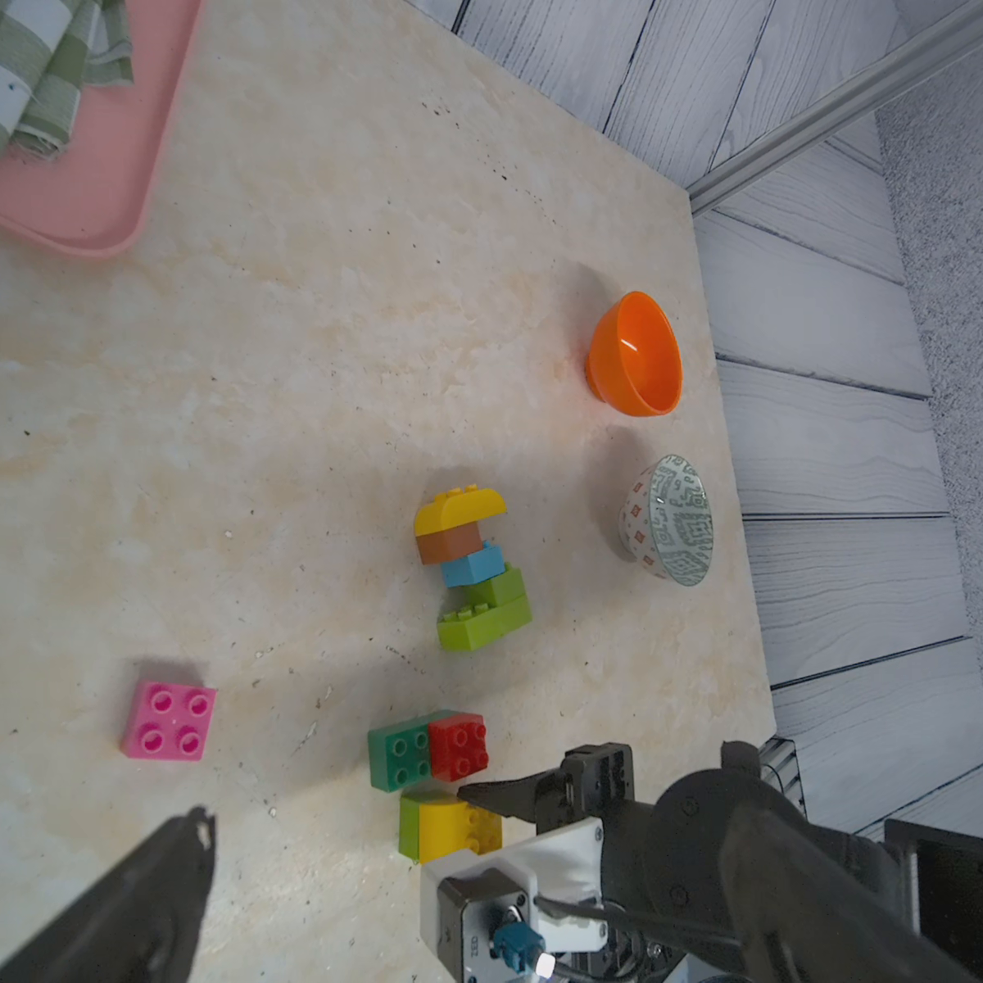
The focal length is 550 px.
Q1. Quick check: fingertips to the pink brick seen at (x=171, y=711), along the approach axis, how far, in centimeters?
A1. 12.8 cm

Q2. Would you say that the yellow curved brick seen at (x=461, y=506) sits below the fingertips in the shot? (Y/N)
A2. N

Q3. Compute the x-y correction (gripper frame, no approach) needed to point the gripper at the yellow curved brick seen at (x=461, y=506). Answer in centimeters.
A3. 0.4 cm to the right, 7.1 cm down

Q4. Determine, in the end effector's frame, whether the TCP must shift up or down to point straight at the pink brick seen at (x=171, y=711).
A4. down

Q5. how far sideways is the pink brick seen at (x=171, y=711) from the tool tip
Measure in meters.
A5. 0.132 m to the left

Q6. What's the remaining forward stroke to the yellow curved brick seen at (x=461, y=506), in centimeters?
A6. 27.1 cm

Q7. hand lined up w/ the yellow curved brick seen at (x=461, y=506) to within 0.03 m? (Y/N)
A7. N

